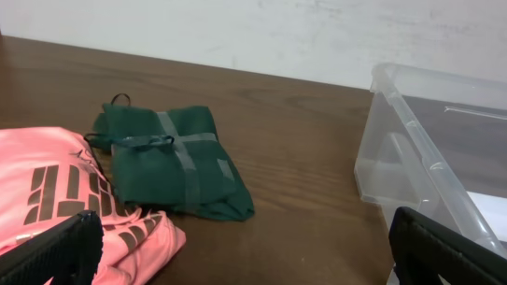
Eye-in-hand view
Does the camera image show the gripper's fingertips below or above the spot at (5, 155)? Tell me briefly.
The gripper's fingertips appear below the spot at (5, 155) in the camera image.
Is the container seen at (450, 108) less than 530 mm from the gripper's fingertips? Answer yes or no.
Yes.
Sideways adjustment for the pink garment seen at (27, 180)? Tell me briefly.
That's 178 mm to the left.
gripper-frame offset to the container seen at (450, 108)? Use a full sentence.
Shift 245 mm to the right, 73 mm down and 250 mm forward.
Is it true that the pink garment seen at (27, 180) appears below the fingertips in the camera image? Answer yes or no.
No.
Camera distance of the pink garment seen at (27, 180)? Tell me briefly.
The pink garment seen at (27, 180) sits about 252 mm away.
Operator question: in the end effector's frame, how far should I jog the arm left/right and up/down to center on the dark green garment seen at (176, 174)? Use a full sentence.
It's 57 mm to the left and 95 mm down in the gripper's frame.
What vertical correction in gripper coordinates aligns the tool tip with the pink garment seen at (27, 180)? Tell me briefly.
Go 86 mm down.
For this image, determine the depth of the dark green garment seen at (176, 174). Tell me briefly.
The depth is 274 mm.
